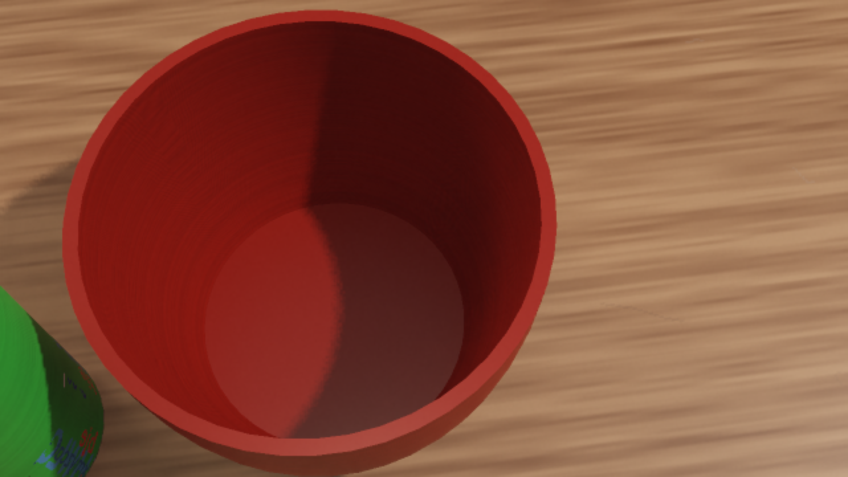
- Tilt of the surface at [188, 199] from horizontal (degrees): 75°
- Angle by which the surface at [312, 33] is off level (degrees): 89°
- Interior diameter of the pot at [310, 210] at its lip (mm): 113 millimetres
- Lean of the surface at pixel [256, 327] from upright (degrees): 90°
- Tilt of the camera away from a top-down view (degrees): 25°
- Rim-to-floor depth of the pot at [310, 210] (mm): 78 millimetres
